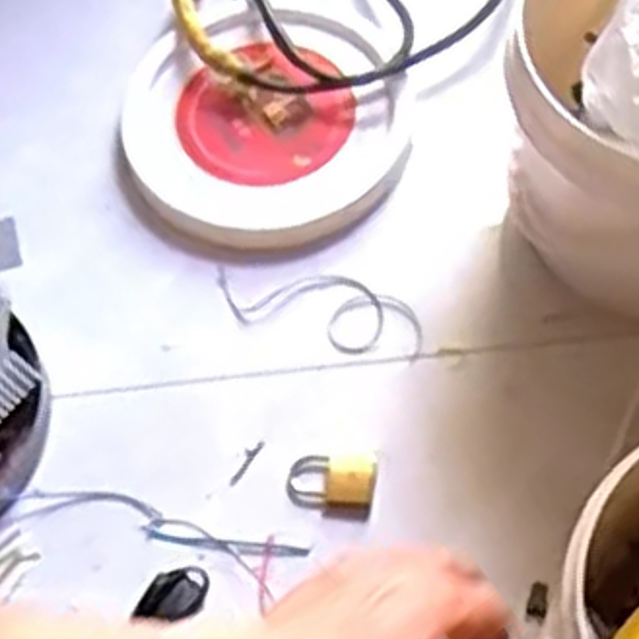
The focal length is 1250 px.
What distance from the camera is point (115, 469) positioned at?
34.22 inches

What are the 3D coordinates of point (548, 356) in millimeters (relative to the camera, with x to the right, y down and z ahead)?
(162, 26, 874)

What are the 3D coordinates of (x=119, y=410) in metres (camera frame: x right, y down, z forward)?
(-0.141, 0.065, 0.896)

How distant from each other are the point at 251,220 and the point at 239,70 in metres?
0.13

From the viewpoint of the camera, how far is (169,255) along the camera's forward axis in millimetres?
952

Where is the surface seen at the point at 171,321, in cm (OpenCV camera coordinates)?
(-10.8, 0.1, 93.0)

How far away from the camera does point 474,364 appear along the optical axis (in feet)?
2.89

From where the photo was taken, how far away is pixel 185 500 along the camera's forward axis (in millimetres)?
856

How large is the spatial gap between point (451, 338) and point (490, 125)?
0.20m

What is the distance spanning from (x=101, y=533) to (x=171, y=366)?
133 millimetres

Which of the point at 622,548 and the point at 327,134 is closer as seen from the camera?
the point at 622,548

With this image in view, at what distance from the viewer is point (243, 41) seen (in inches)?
40.39

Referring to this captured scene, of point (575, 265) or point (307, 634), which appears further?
point (575, 265)

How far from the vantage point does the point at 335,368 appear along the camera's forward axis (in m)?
0.90

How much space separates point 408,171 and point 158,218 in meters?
0.19

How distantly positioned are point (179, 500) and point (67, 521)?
0.249 ft

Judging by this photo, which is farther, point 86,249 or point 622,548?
point 86,249

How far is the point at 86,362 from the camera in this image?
2.990 feet

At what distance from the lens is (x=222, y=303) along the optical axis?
93.3cm

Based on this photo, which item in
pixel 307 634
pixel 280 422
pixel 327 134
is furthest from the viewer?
pixel 327 134

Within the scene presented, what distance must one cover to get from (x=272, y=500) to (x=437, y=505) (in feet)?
0.37

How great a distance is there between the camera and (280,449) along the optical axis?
865 mm

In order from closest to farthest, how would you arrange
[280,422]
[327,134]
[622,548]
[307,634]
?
[307,634], [622,548], [280,422], [327,134]
